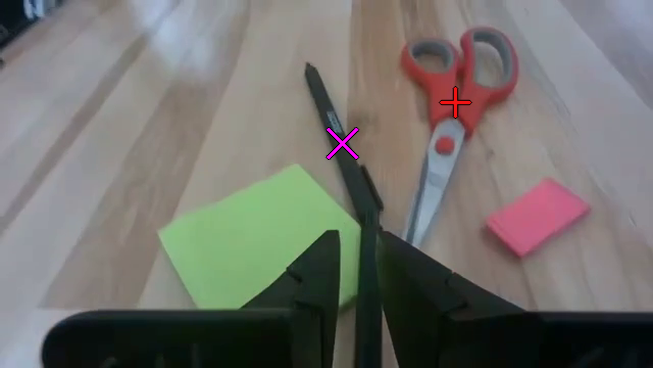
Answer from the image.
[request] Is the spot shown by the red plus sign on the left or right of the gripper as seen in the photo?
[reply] right
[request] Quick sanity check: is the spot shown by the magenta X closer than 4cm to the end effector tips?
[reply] No
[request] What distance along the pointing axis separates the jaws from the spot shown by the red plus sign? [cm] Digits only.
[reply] 10.6
